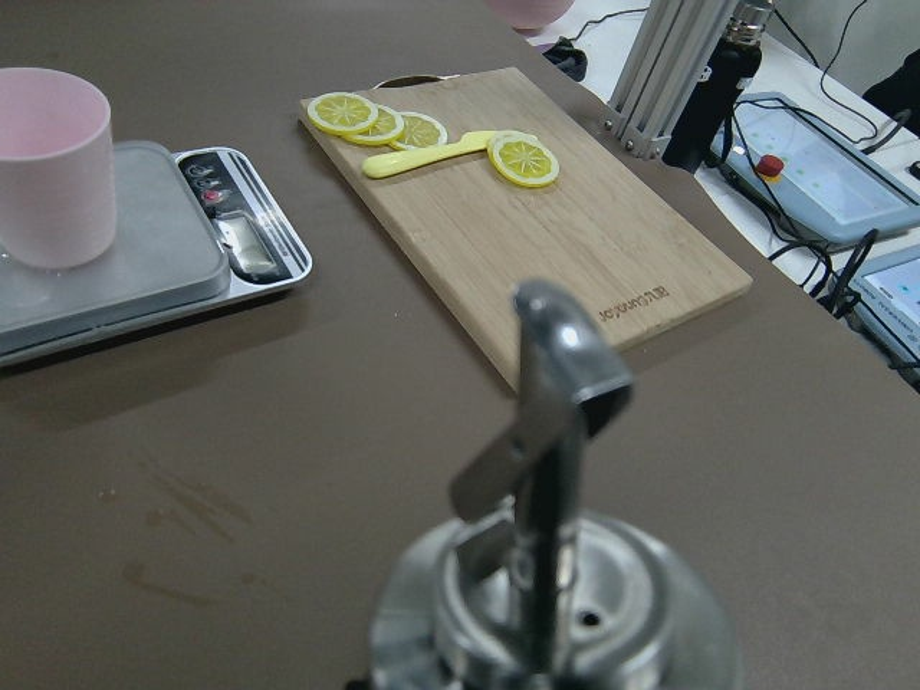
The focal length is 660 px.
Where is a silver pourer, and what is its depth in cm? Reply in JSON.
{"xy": [532, 592], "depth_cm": 17.8}
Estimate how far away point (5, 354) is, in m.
0.347
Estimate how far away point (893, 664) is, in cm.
36.1
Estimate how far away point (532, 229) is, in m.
0.512
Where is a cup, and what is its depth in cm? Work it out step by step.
Pixel: (55, 115)
Edges: (58, 72), (58, 268)
Size in the image = 268 - 72 = 196 px
Physical size ≈ 10.2 cm
Distance from the camera = focal length × physical size / size in the image = 660 × 10.2 / 196 = 34.3 cm
